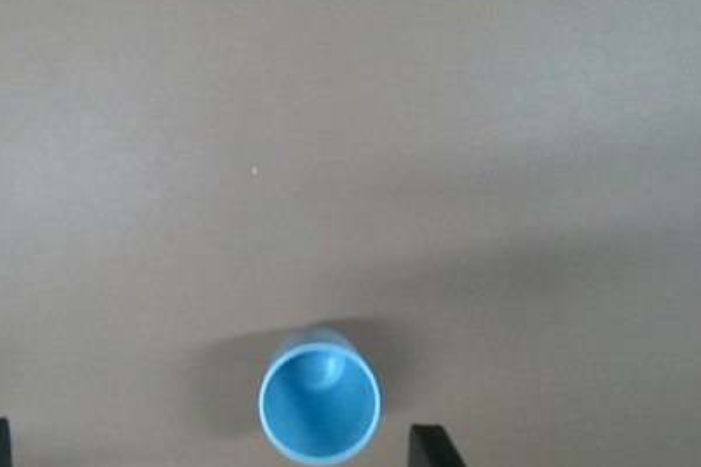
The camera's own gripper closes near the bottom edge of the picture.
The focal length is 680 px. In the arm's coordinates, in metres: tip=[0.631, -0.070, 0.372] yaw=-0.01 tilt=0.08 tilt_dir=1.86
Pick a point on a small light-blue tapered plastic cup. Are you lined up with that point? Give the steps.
Small light-blue tapered plastic cup: at (319, 391)
Going straight down, the gripper lands at: (253, 278)
Offset right in the picture ~ 0.052 m
Offset up in the picture ~ -0.091 m
Picture right, in the arm's axes = (cos(yaw), sin(yaw)) = (cos(-0.01), sin(-0.01)) = (1.000, -0.010)
Picture up, in the arm's axes = (-sin(yaw), cos(yaw)) = (0.010, 1.000)
Move = offset right * picture right + offset up * picture up = 0.052 * (1.000, -0.010) + (-0.091) * (0.010, 1.000) = (0.051, -0.092) m
Target = tip + move = (0.631, -0.070) + (0.051, -0.092) = (0.682, -0.162) m
Length of the move = sqrt(0.051**2 + (-0.092)**2) = 0.105 m
Lined up (within 0.02 m)? 0.105 >= 0.02, so no
